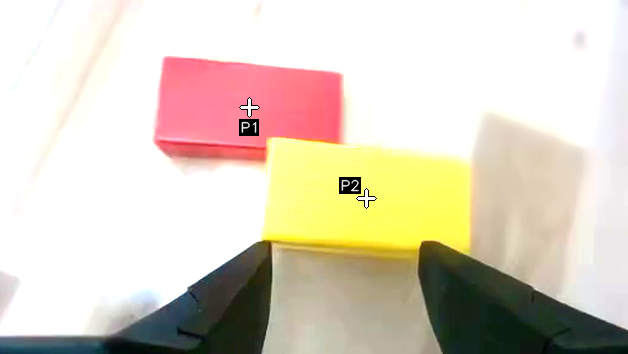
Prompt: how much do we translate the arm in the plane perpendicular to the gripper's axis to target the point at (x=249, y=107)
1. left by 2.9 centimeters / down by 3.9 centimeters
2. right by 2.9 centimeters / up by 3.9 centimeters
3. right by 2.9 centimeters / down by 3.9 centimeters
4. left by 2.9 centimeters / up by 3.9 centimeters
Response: 4

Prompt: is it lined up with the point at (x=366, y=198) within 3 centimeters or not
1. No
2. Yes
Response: 2

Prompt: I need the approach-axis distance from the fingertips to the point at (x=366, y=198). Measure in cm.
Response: 1.4 centimeters

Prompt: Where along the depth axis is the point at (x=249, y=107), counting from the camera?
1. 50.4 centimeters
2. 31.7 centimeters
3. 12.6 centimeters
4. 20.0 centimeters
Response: 3

